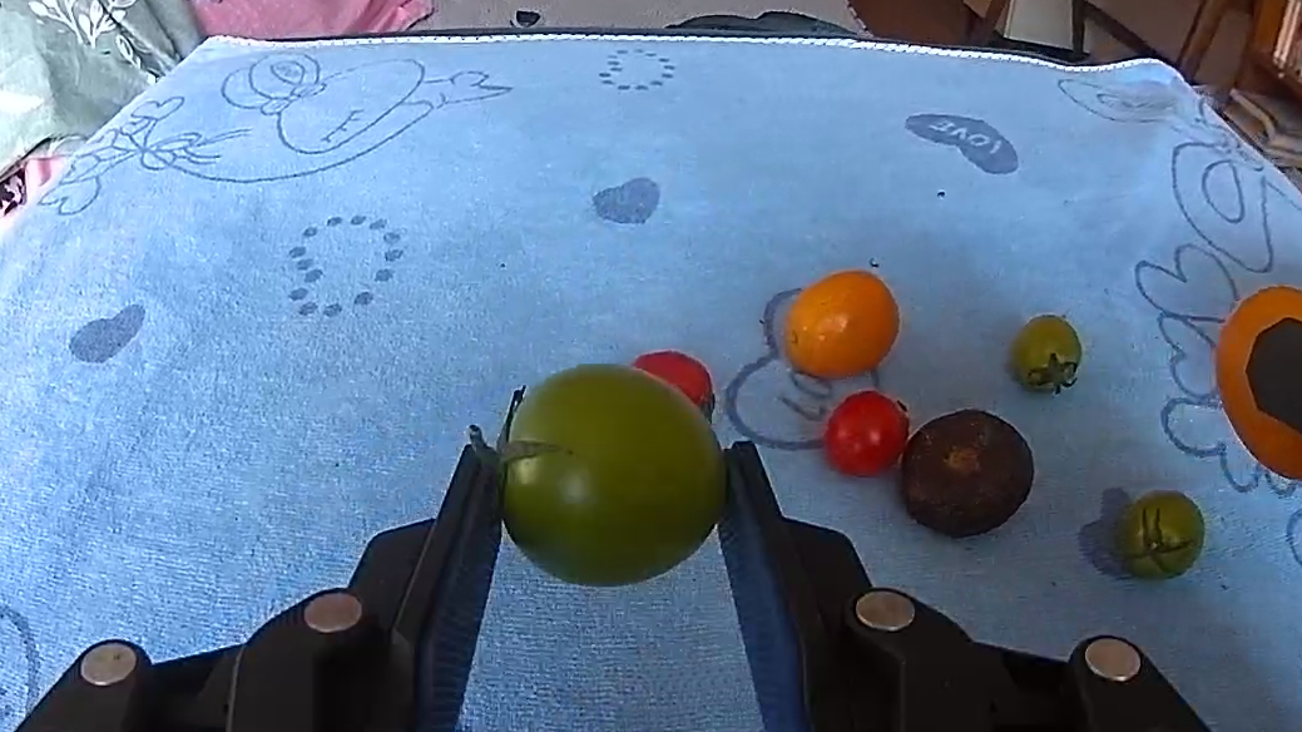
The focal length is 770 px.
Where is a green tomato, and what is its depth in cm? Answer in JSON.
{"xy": [613, 470], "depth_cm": 10.2}
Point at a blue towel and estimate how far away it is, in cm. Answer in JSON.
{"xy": [365, 318], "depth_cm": 28.2}
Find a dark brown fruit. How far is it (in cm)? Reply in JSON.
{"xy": [969, 474], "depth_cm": 20.4}
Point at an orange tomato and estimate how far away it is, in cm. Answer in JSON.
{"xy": [840, 321], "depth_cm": 25.1}
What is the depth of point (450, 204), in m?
0.342
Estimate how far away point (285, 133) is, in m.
0.394
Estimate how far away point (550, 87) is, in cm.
45.3
